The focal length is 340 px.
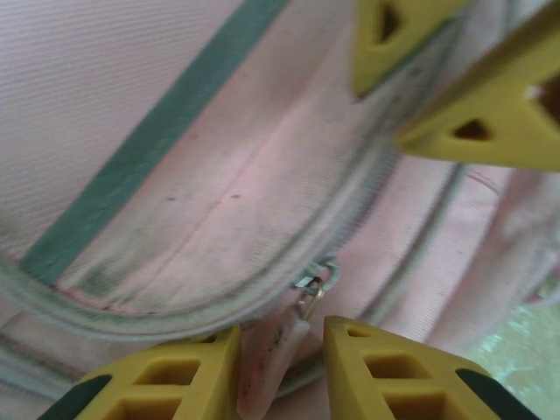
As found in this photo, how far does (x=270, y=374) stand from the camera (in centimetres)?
8.4

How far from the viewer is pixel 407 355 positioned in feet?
0.231

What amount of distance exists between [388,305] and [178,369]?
0.207 feet

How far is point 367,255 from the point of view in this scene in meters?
0.102

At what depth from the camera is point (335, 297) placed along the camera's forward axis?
9.9cm

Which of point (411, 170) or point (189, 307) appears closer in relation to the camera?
point (189, 307)

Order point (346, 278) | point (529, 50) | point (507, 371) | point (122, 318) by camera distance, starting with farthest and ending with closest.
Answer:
point (507, 371) > point (346, 278) > point (122, 318) > point (529, 50)

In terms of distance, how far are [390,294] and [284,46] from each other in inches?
3.03

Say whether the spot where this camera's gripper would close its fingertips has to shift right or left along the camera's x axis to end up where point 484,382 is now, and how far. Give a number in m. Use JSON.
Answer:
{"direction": "right", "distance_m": 0.036}

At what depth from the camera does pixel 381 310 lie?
0.103 metres

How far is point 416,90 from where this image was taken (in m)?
0.086

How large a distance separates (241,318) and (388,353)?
0.111 feet

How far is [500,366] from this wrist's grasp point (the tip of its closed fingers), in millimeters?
157

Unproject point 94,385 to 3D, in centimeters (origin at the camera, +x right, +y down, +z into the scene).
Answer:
(-3.3, 3.2, 6.2)

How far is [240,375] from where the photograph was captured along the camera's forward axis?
9.0 cm

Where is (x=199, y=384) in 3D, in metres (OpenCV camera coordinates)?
(-0.014, 0.032, 0.061)

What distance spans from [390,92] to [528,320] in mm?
179

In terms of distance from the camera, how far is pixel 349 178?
8.2 cm

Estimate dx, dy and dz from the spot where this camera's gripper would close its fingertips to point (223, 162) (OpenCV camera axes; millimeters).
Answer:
(-15, -47, 0)

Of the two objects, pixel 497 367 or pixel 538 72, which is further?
pixel 497 367

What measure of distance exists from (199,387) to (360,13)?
70 mm

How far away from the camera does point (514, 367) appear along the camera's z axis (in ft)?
0.595

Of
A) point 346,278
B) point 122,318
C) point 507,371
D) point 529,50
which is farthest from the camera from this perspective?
point 507,371

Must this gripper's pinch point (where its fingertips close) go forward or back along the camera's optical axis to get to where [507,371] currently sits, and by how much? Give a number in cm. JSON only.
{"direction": "forward", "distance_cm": 8.7}

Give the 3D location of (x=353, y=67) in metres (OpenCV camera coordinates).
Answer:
(0.014, -0.025, 0.060)

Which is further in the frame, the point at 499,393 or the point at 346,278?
the point at 346,278
